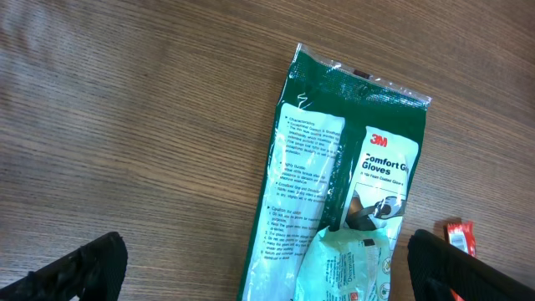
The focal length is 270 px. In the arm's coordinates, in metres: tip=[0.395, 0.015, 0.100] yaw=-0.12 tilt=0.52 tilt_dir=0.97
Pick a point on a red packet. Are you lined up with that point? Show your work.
Red packet: at (461, 238)
Spot straight below the gripper: (229, 196)
Offset right in the image ≈ 0.227 m
Offset up in the image ≈ -0.049 m
Image right, in the arm's axes = (cos(yaw), sin(yaw)) = (cos(-0.12), sin(-0.12)) = (0.993, -0.120)
Image up, in the arm's axes = (-sin(yaw), cos(yaw)) = (0.120, 0.993)
Move = offset right × image right + offset up × image up = 0.227 × (0.993, -0.120) + (-0.049) × (0.120, 0.993) = (0.220, -0.076) m
New position = tip + move = (0.395, 0.015) + (0.220, -0.076) = (0.615, -0.061) m
Length of the move = √(0.220² + (-0.076)²) = 0.233 m
Lined up (within 0.02 m)? 0.233 ≥ 0.02, so no
